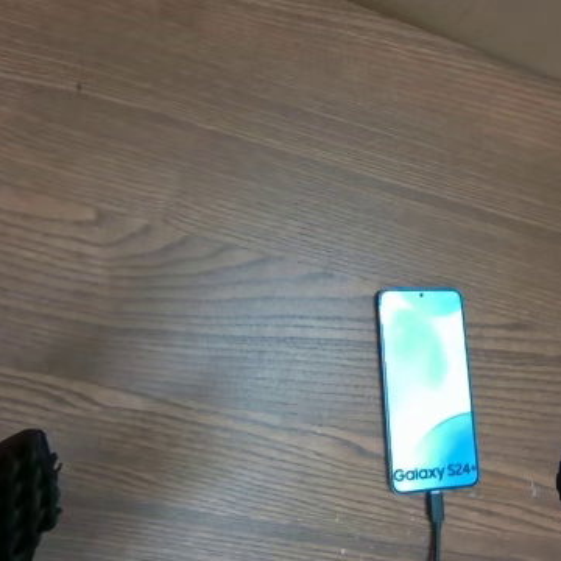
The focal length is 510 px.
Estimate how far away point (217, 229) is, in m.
0.394
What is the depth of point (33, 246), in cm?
35.8
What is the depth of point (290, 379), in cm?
38.6
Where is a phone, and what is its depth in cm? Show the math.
Pixel: (430, 433)
Edge pixels: (420, 288), (435, 490)
Apparent size = √((435 - 420)² + (490 - 288)²) = 203 px
True size ≈ 15.8 cm
Distance = focal length × true size / apparent size = 510 × 15.8 / 203 = 39.7 cm
